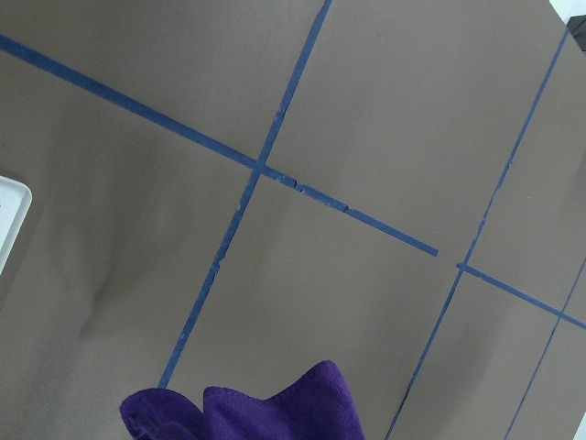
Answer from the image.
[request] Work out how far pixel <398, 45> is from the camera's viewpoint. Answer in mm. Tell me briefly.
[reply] I'd say 487 millimetres.
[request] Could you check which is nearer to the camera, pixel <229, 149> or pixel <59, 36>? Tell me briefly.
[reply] It's pixel <59, 36>.
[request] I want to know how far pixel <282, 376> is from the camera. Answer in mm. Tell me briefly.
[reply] Around 516 millimetres.
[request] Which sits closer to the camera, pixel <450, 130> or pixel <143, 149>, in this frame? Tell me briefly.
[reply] The closer one is pixel <143, 149>.
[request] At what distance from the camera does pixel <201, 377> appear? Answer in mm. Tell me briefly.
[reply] It's about 453 millimetres away.
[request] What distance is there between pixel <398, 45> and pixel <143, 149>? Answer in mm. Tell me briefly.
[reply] Straight line: 311 millimetres.
